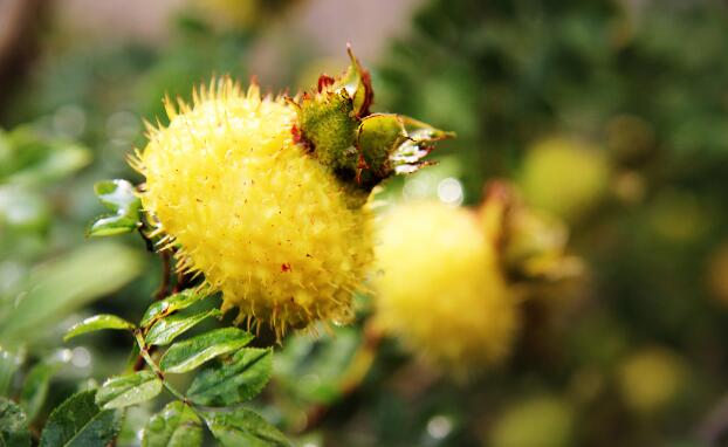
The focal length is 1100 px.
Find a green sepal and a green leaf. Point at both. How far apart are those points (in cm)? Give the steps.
Green sepal: pixel (393, 146), depth ~ 14.2 cm
Green leaf: pixel (203, 349), depth ~ 13.8 cm
Difference across the image ~ 3.5 cm
Depth difference = 14.2 - 13.8 = 0.4 cm
Distance = sqrt(difference across the image**2 + depth difference**2) = sqrt(3.5**2 + 0.4**2) = 3.5 cm
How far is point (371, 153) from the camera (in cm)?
14.3
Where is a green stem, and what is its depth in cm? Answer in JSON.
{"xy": [156, 366], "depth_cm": 13.9}
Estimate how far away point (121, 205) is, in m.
0.148
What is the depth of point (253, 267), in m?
0.142
